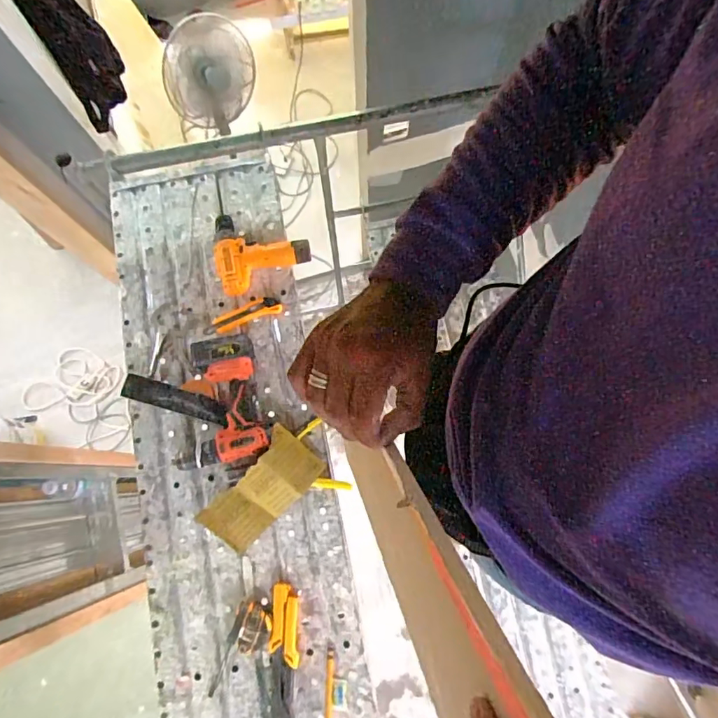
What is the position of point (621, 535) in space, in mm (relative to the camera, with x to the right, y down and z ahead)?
(142, 96, 262)

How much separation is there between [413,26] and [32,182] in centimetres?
122.0

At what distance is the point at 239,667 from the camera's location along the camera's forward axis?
0.90 m

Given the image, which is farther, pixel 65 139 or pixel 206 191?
pixel 65 139

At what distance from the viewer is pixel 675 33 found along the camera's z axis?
0.27 m

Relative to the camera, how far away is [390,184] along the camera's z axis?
89.13 inches

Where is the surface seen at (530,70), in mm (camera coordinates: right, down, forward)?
(126, -213, 356)

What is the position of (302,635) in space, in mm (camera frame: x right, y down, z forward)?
(-106, 518, 905)

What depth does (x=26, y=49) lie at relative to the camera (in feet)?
4.24

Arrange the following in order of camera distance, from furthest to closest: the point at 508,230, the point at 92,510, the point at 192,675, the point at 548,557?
the point at 92,510, the point at 192,675, the point at 508,230, the point at 548,557

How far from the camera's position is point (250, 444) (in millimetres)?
945

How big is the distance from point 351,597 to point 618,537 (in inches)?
30.48

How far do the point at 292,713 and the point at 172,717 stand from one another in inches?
8.67

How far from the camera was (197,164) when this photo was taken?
1.18m

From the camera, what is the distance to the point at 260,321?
1.06 meters

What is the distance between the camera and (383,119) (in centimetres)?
125.1

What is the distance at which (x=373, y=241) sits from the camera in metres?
1.64

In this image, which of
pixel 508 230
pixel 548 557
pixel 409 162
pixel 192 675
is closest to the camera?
pixel 548 557

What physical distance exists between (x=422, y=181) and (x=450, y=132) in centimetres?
30.2

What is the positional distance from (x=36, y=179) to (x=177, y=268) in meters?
0.80

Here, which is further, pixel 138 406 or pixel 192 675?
pixel 138 406

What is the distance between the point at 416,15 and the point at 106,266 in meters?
1.49

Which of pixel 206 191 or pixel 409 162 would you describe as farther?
pixel 409 162
